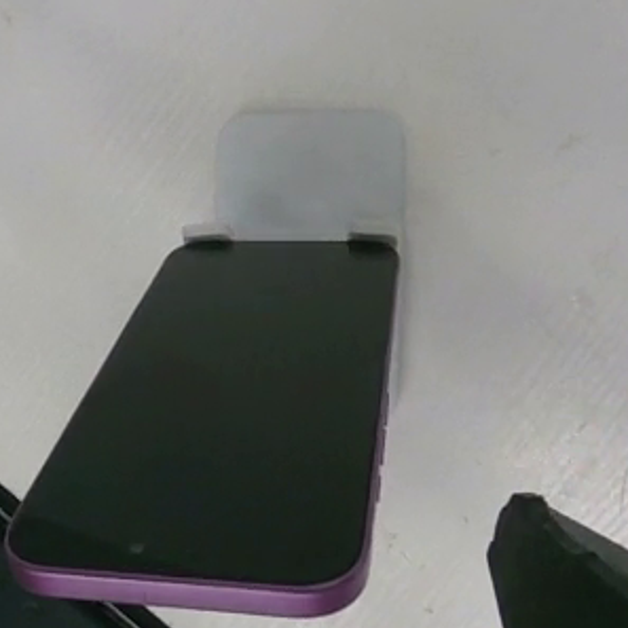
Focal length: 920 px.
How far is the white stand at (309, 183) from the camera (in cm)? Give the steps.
Actual size: about 7.3 cm
Edge pixels: (215, 151), (405, 217)
Apparent size = sqrt((405 - 215)^2 + (217 - 151)^2) = 201 px
Depth = focal length * actual size / apparent size = 920 * 7.3 / 201 = 33.4 cm
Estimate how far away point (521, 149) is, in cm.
31.3
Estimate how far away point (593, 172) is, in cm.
30.9
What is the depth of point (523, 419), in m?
0.320
